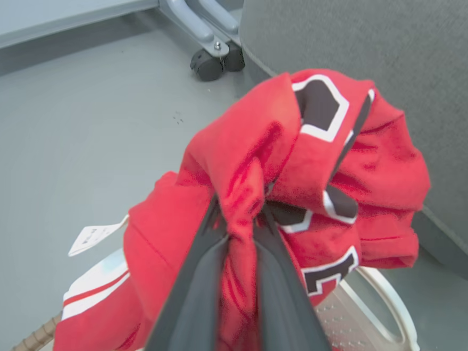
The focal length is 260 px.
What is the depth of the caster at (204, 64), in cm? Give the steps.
True size ≈ 6.3 cm
Edges: (194, 54), (218, 77)
Apparent size = sqrt((218 - 194)^2 + (77 - 54)^2) = 33 px
Depth = focal length * true size / apparent size = 260 * 6.3 / 33 = 49.6 cm
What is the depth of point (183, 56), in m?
0.560
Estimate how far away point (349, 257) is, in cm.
10.9
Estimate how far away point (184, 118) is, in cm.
47.5
